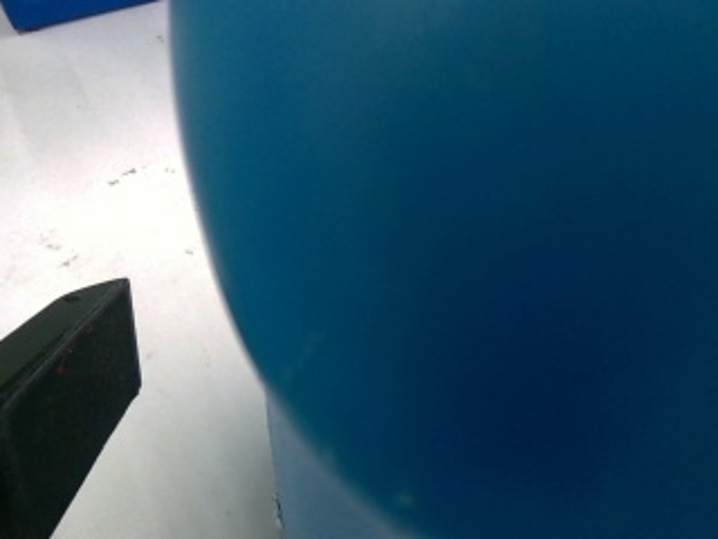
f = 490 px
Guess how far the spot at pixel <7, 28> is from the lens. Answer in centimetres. ~32.8 cm
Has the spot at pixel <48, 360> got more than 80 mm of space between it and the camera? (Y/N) N
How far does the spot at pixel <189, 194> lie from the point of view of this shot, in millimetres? ~234 mm
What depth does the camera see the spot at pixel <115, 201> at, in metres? ~0.228 m
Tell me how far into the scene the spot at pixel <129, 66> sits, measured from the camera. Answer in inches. ~11.9 in
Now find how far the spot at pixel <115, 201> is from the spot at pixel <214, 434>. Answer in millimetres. ~130 mm
